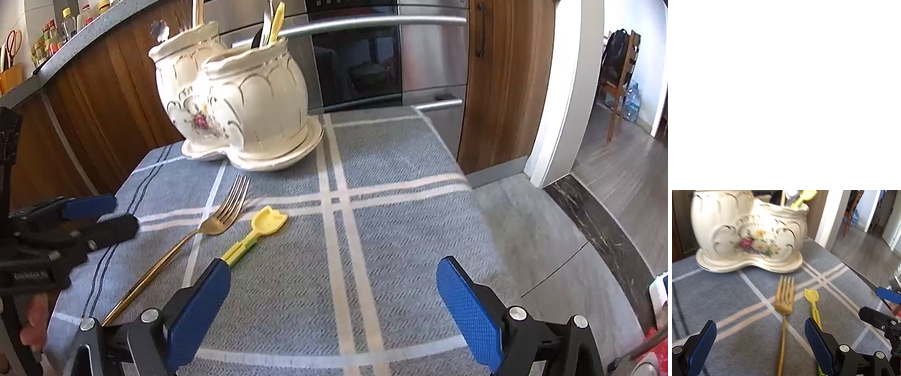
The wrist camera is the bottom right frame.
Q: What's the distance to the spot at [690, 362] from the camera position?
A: Approx. 5.2 cm.
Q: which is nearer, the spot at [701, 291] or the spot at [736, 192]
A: The spot at [736, 192].
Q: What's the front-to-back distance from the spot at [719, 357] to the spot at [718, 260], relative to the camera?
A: Approx. 6.6 cm.
